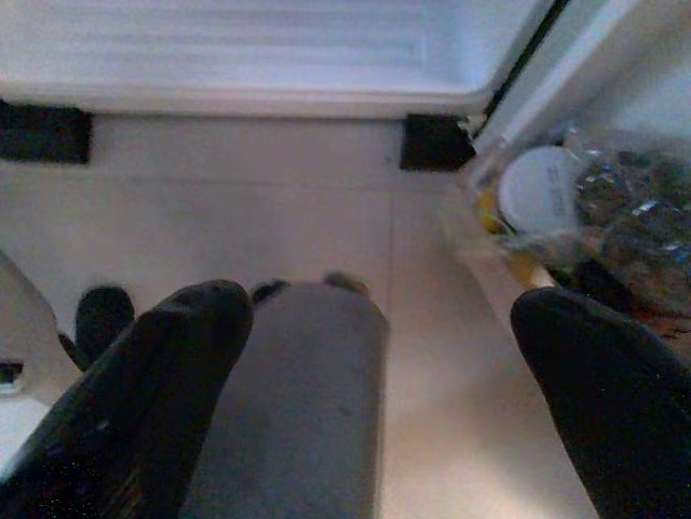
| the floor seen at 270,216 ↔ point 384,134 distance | 0.18 m |
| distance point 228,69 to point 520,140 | 0.33 m |
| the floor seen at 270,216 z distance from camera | 0.55 m |
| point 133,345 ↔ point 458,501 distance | 0.54 m |
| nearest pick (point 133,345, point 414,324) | point 133,345 |
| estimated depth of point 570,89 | 0.27 m |
